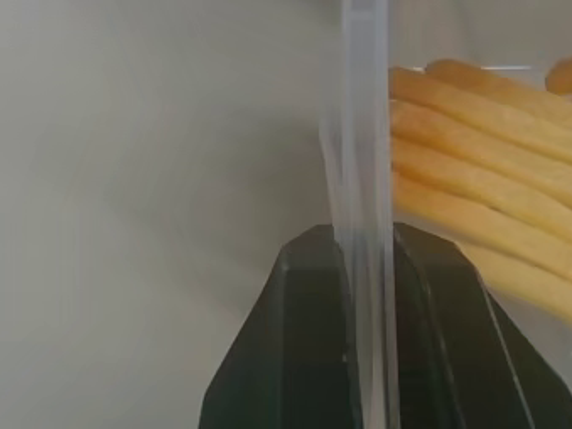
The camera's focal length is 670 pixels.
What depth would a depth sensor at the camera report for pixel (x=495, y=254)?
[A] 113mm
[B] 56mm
A
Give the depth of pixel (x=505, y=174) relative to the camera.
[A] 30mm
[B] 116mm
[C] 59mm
B
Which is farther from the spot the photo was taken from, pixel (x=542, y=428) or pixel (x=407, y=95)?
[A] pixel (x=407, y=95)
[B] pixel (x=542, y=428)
A
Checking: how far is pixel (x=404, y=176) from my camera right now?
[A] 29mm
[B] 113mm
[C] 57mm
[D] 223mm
B
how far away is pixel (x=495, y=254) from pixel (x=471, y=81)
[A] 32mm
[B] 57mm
A
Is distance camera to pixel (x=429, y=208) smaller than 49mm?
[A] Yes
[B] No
B
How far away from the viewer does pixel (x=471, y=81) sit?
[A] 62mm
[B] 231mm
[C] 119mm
C
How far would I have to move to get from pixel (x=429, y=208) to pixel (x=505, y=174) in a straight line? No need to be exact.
16mm
